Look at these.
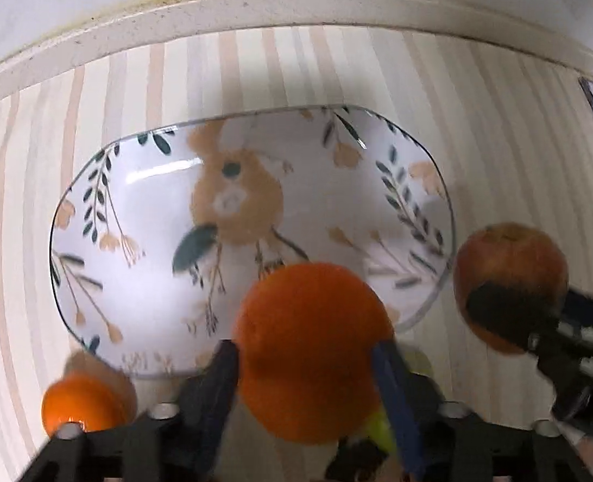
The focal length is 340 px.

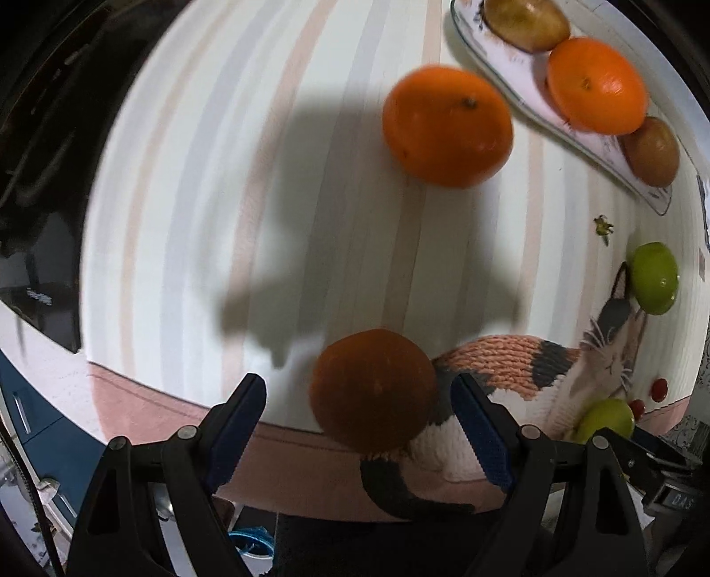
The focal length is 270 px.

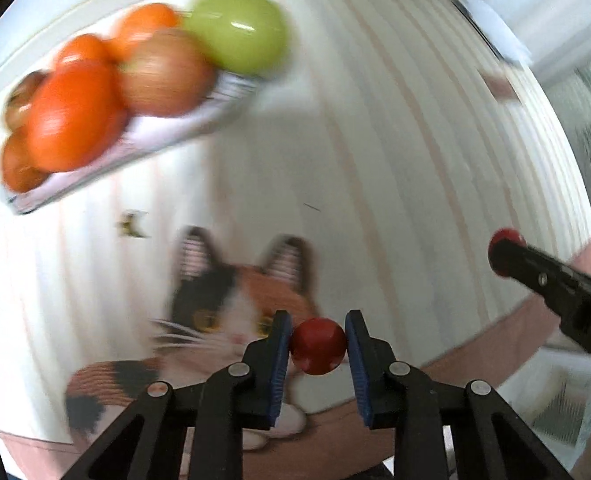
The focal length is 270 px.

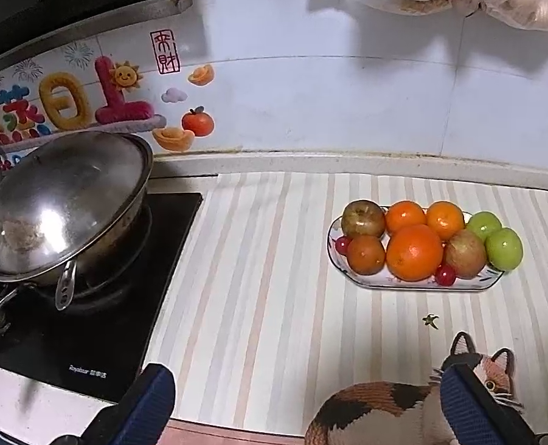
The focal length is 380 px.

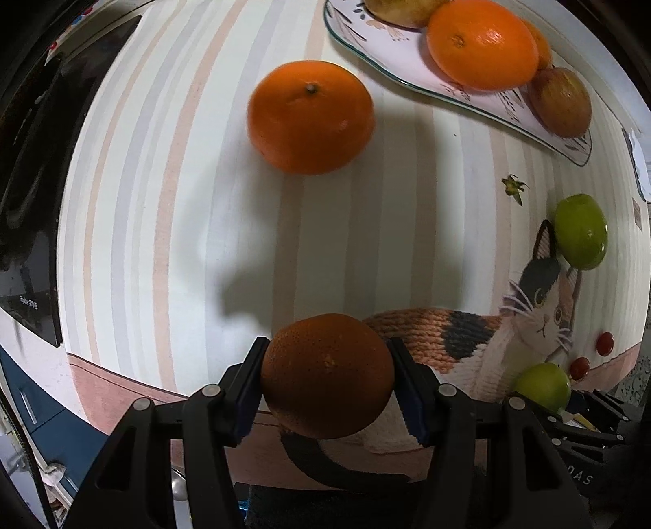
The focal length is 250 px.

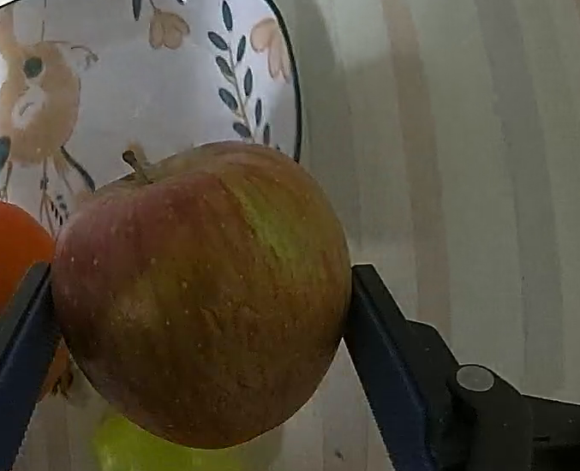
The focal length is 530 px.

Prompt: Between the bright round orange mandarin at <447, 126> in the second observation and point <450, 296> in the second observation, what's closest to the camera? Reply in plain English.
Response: Of the bright round orange mandarin at <447, 126> in the second observation and point <450, 296> in the second observation, the shallower in depth is the bright round orange mandarin at <447, 126> in the second observation.

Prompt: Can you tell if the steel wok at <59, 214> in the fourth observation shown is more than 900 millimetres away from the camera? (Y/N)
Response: N

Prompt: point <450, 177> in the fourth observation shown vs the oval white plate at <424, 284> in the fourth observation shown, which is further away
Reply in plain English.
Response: Seen from the camera, of point <450, 177> in the fourth observation shown and the oval white plate at <424, 284> in the fourth observation shown the further one is point <450, 177> in the fourth observation shown.

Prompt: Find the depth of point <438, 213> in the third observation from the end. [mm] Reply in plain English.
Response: Point <438, 213> in the third observation from the end appears at a camera distance of 522 millimetres.

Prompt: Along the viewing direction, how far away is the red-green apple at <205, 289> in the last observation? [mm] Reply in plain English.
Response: The red-green apple at <205, 289> in the last observation sits 91 millimetres from the camera.

